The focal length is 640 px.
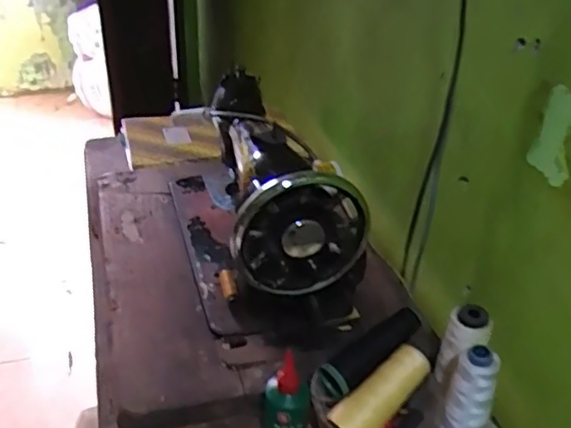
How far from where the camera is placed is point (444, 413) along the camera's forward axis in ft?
1.997

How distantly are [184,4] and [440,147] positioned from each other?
1.839m

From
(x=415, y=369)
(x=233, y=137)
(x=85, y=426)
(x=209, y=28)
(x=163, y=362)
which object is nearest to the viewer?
(x=415, y=369)

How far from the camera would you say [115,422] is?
2.070 feet

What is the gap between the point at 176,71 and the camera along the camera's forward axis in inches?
92.78

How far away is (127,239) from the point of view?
2.800 ft

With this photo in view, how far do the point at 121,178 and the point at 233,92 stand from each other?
0.892ft

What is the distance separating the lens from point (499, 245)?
0.704 m

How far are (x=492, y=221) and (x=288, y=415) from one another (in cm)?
30.8

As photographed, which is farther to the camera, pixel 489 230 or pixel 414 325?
pixel 489 230

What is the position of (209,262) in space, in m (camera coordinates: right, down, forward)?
(-0.098, 0.062, 0.822)

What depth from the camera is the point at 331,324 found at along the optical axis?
0.738 meters

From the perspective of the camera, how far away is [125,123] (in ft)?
3.816

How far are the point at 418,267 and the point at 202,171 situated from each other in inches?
15.42

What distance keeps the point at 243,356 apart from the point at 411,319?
185 mm

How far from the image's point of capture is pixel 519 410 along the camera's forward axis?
0.745 meters

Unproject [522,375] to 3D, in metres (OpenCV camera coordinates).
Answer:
(0.267, 0.182, 0.727)

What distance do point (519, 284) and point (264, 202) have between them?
296 mm

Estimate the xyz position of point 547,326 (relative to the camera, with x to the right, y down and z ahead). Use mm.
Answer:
(262, 112, 647)

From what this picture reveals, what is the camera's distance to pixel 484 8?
25.65 inches

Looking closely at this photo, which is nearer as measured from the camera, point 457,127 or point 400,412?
point 400,412

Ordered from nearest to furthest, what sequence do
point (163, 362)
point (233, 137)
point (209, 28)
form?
point (163, 362), point (233, 137), point (209, 28)

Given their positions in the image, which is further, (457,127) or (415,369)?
(457,127)
